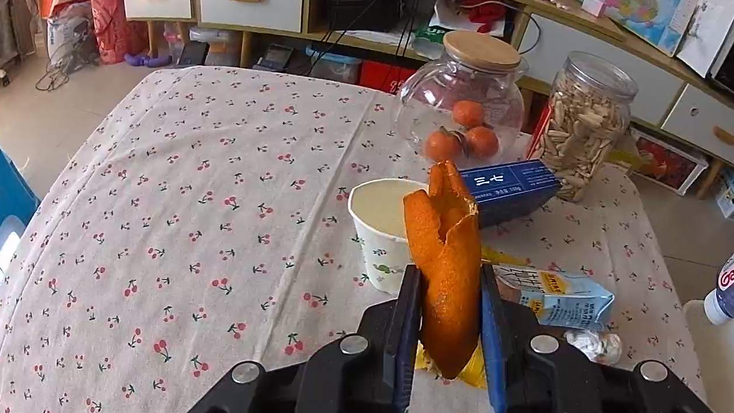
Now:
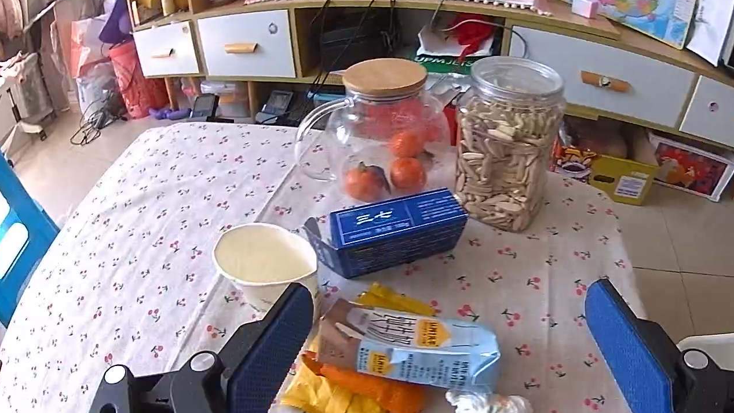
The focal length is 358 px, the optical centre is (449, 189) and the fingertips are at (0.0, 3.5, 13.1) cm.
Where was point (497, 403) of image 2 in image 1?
[604, 339]
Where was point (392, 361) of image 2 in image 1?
[545, 306]
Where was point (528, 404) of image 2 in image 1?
[620, 339]
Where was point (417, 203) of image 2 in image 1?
[521, 170]
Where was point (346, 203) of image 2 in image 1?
[423, 165]
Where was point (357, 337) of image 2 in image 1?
[516, 288]
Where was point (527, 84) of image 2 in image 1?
[613, 81]
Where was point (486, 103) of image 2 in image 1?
[579, 91]
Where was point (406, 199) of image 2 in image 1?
[509, 165]
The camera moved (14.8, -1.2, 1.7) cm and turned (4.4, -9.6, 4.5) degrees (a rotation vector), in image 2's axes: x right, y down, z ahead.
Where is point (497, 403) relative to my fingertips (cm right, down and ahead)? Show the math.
Match in image 1: (604, 339)
Lens distortion: too large to triangulate
Depth ≈ 20.9 cm
Right of the camera ≈ 3.3 cm
Down from the camera ≈ 14.4 cm
From the fingertips = (right, down, depth) − fingertips = (3.3, 14.4, 20.9) − (0.0, 3.5, 13.1) = (3.3, 10.9, 7.8) cm
Would closing now pinch that exact spot? no
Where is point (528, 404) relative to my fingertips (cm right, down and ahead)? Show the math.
Match in image 1: (620, 339)
Lens distortion: too large to triangulate
Depth ≈ 21.4 cm
Right of the camera ≈ 5.5 cm
Down from the camera ≈ 15.0 cm
From the fingertips = (right, down, depth) − fingertips = (5.5, 15.0, 21.4) − (0.0, 3.5, 13.1) = (5.5, 11.5, 8.3) cm
Would closing now pinch that exact spot? no
